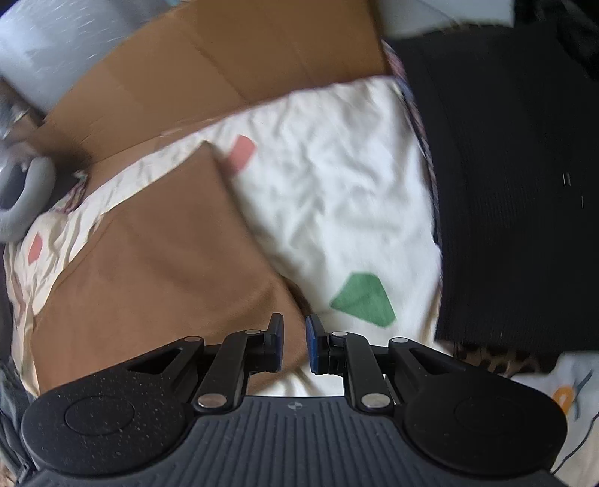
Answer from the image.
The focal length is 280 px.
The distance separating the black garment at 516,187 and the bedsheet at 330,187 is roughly 184 millimetres.
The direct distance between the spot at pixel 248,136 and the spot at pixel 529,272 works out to 357 millimetres.
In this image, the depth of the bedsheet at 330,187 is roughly 285 millimetres.
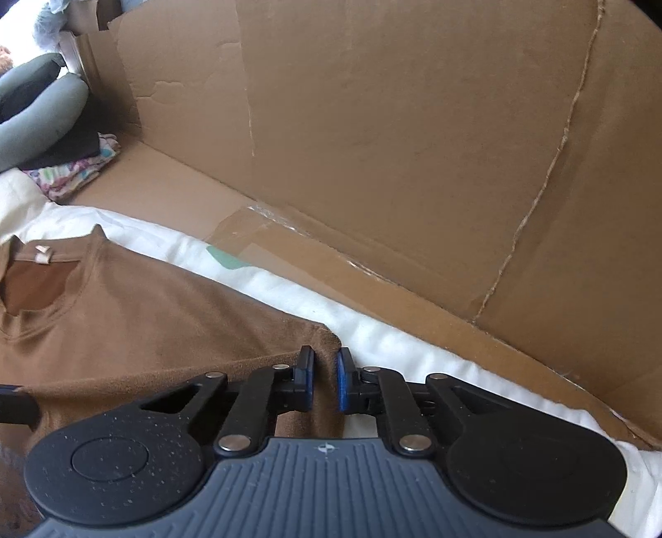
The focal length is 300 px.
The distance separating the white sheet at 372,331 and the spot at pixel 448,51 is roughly 153 millimetres.
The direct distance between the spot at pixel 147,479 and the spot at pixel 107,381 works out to 115 millimetres.
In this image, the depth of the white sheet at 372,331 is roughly 178 millimetres.
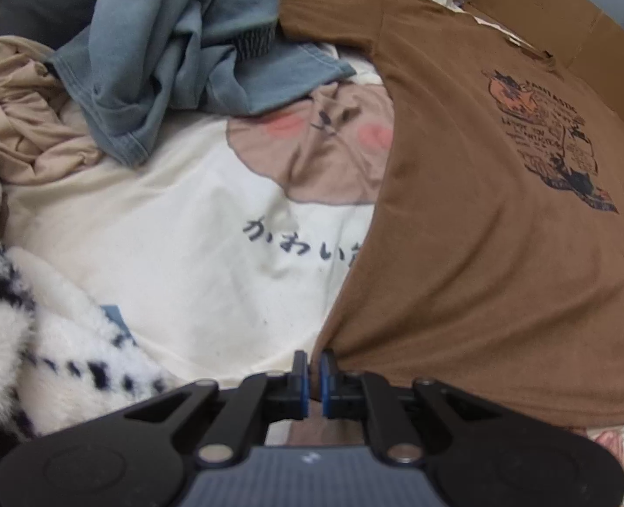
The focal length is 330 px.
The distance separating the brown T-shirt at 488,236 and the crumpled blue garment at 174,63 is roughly 300 millimetres.
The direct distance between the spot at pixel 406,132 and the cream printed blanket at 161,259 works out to 237 millimetres.
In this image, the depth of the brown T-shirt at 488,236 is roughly 222 millimetres.
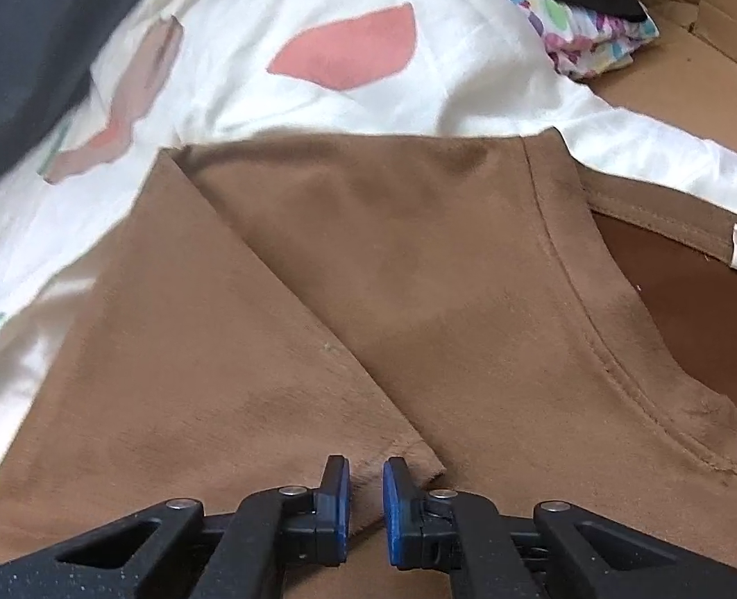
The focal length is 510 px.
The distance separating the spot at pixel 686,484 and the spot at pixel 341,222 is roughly 169 millimetres.
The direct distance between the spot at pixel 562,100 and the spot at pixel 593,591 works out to 265 millimetres.
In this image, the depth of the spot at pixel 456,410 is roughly 169 millimetres.
